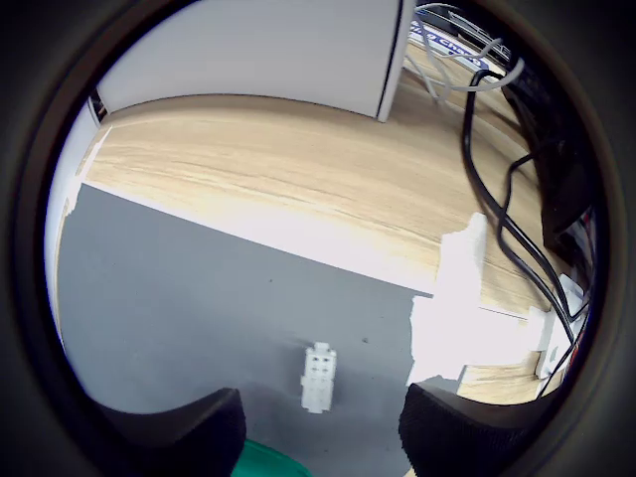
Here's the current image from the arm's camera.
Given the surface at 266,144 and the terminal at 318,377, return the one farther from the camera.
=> surface at 266,144
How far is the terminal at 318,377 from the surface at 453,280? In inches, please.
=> 3.1
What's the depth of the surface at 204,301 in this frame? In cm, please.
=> 12.1
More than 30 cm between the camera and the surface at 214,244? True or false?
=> false
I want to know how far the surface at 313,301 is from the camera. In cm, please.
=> 12.2
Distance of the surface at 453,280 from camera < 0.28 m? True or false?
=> true
